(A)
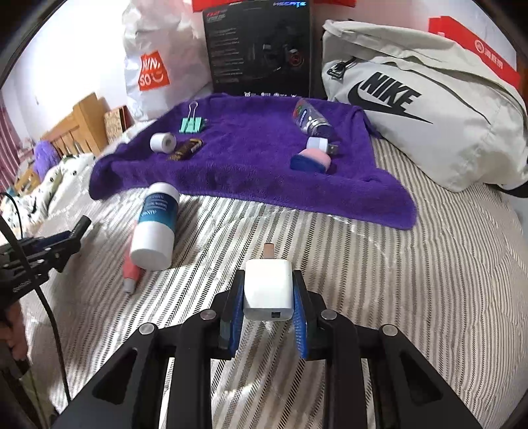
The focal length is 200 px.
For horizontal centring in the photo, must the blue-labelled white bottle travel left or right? right
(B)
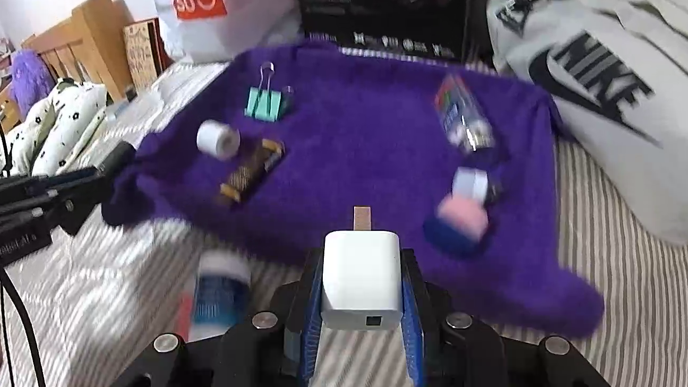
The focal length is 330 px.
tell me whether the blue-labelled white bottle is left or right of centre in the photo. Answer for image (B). left
